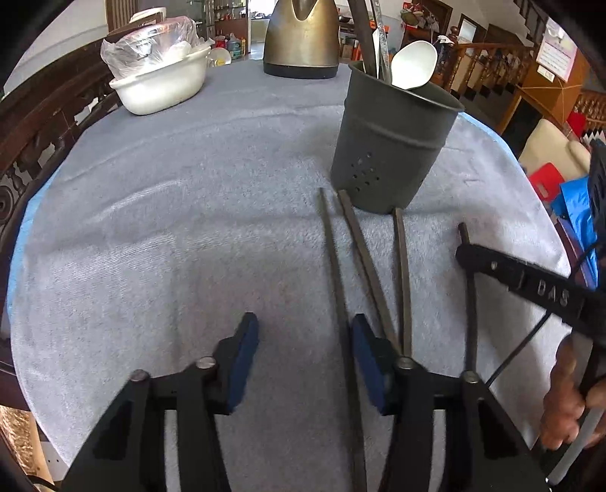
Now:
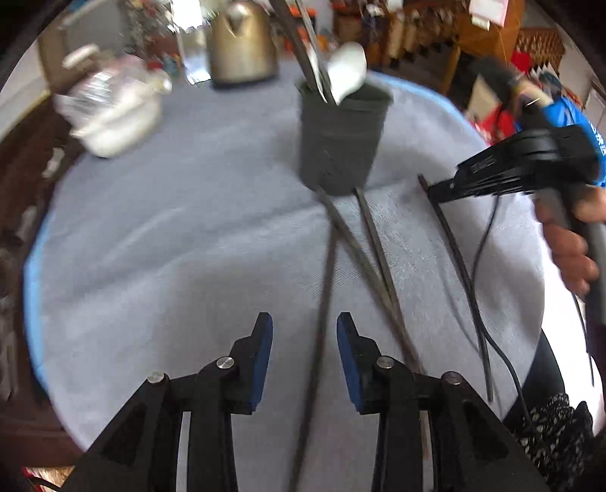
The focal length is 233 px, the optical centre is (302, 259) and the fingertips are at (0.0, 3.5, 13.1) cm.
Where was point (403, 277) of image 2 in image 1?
[424, 336]
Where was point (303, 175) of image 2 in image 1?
[333, 177]
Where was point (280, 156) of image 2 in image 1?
[314, 151]
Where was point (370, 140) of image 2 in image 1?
[425, 150]
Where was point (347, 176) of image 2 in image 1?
[387, 189]
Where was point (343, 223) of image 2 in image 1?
[364, 246]
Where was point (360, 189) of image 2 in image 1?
[399, 209]
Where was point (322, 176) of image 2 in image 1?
[356, 181]
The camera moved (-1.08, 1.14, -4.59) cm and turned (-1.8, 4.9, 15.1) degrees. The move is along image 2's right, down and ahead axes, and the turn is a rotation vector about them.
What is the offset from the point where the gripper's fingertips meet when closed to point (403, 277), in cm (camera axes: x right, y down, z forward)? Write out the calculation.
Match in image 1: (424, 336)
Lens distortion: too large to triangulate
Estimated depth ~ 18.7 cm
Right of the camera ~ 8.7 cm
Down from the camera ~ 1.6 cm
From the fingertips = (right, down, depth) - fingertips = (8.7, 1.6, 18.7) - (0.0, 3.5, 13.1) = (8.7, -1.9, 5.6) cm
Is that point where the fingertips would close? no
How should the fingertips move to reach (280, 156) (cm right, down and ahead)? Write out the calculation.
Match in image 1: (314, 151)
Lens distortion: small
Corrected for the turn = (314, 151) rotated by (1.8, -4.9, -15.1) degrees = (264, 145)
Disparity in x = 264 - 280 = -16 px
Pixels from centre = 264 - 302 = -38 px
Depth = (focal length * move right - pixels from centre * move ahead) / disparity = (233 * (-1.08) - (-38) * (-4.59)) / (-16) = (-251.64 - 174.42) / (-16) = -426.06 / (-16) = 26.6 cm
Right of the camera ~ -2.7 cm
Down from the camera ~ -12.7 cm
From the fingertips = (right, down, depth) - fingertips = (-2.7, -12.7, 26.6) - (0.0, 3.5, 13.1) = (-2.7, -16.2, 13.5) cm
Is that point where the fingertips would close? no
